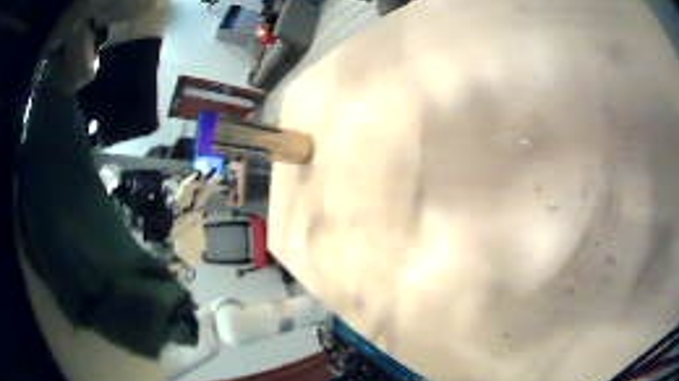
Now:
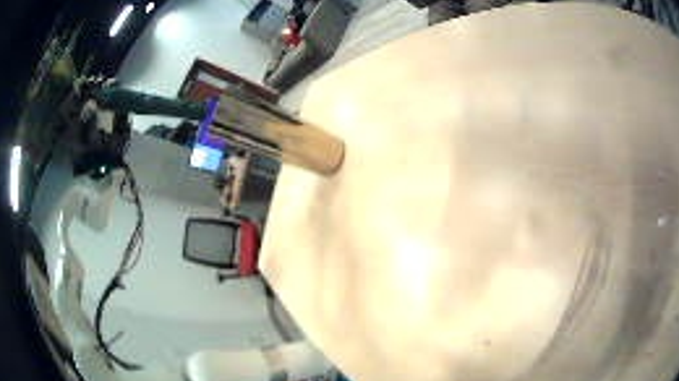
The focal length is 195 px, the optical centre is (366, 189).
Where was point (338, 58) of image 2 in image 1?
[313, 52]
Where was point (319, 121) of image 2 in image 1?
[292, 125]
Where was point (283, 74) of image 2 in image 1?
[265, 73]
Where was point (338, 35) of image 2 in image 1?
[311, 26]
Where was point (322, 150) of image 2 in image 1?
[299, 145]
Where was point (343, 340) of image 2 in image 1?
[330, 283]
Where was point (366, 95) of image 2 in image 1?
[325, 95]
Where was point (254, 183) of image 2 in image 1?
[254, 183]
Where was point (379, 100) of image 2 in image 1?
[333, 99]
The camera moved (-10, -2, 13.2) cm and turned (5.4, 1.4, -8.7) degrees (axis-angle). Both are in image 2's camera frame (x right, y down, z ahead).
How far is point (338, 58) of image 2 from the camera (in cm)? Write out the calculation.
Same point in image 1: (313, 52)
Lens distortion: too large to triangulate
Estimated depth ≈ 219.4 cm
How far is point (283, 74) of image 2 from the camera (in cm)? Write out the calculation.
Same point in image 1: (265, 73)
Lens distortion: too large to triangulate
Estimated depth ≈ 257.0 cm
